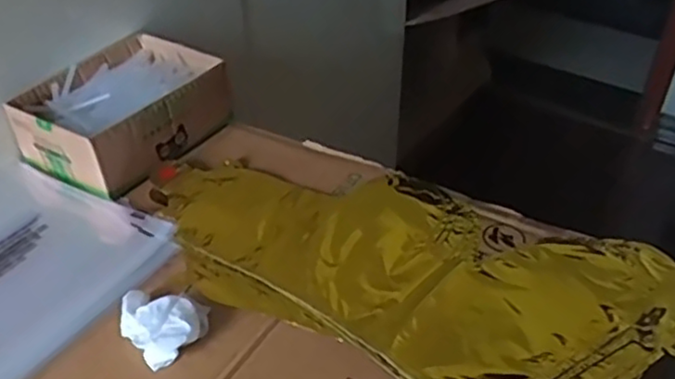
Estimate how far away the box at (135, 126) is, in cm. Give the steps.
Endpoints: (31, 165), (223, 61)
Physical size: about 22.6 cm
Size in the image = sqrt((223 - 31)^2 + (165 - 61)^2) = 218 px
Focal length: about 680 px
Distance = focal length * physical size / size in the image = 680 * 22.6 / 218 = 70.5 cm
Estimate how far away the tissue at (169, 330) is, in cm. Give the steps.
Endpoints: (119, 330), (208, 330)
Physical size: about 6.7 cm
Size in the image = 208 - 119 = 89 px
Distance = focal length * physical size / size in the image = 680 * 6.7 / 89 = 51.2 cm
